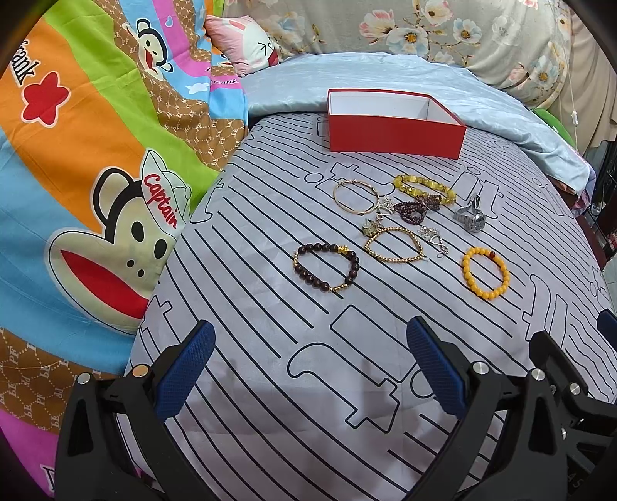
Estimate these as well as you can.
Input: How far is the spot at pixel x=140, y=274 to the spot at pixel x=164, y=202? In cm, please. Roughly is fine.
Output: approx 10cm
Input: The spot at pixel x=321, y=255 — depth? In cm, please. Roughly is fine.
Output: 24cm.
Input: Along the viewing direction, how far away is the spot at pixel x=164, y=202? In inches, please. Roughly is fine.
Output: Maybe 11in.
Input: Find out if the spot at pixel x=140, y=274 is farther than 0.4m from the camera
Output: no
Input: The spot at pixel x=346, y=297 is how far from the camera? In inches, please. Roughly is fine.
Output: It's roughly 8in from the lens.
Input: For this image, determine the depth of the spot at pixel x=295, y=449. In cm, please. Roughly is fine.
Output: I'd say 13cm.
